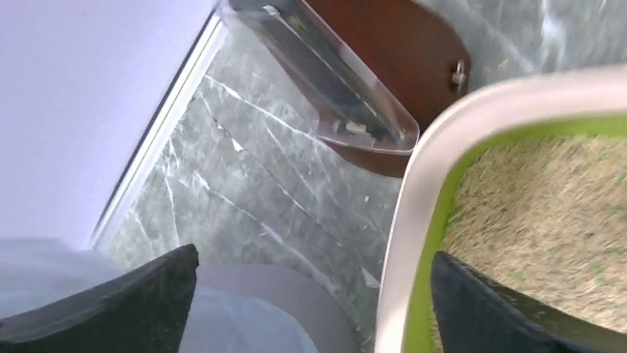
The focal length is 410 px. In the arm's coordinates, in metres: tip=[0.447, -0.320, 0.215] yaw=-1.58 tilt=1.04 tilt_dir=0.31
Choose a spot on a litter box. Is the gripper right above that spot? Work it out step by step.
Litter box: at (610, 100)
Where the gripper would land: (437, 250)
Gap right in the picture ≈ 0.099 m
Gap up in the picture ≈ 0.061 m
Picture right, in the arm's axes = (cos(yaw), sin(yaw)) = (cos(-1.58), sin(-1.58)) = (-0.009, -1.000)
Picture up, in the arm's axes = (-sin(yaw), cos(yaw)) = (1.000, -0.009)
Move = gap right × picture right + gap up × picture up = 0.099 × (-0.009, -1.000) + 0.061 × (1.000, -0.009) = (0.060, -0.100) m
Goal = tip + move = (0.447, -0.320) + (0.060, -0.100) = (0.507, -0.420) m
Length of the move = √(0.060² + (-0.100)²) = 0.117 m
Lined up (within 0.02 m)? 0.117 ≥ 0.02, so no
